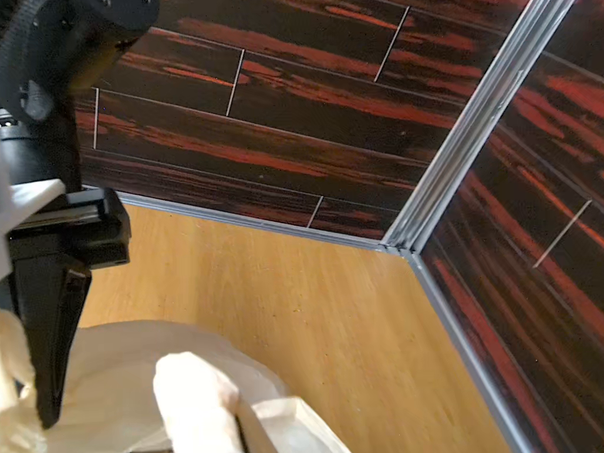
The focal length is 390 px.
- Tell me the distance from the viewpoint to the point at (383, 79). Answer in centimetres. Digits only.
= 71.3
- Let me know the depth of the point at (602, 15). Answer in centimetres. Digits only.
= 62.4
- What depth does the camera see the point at (295, 179) at, in centimetres? Digits only.
= 79.9
- What's the camera depth reading for the point at (463, 164), in centimetres? Digits only.
= 81.0
- does the point at (492, 181) exceed 200 cm in distance from the camera
(Y/N)
= N
- How far is it from the point at (295, 179) over to the point at (492, 181), in centimetres? Digits only.
= 32.5
- For my depth test, please say which of the point at (294, 195) and the point at (257, 431) is the farther object.
= point at (294, 195)
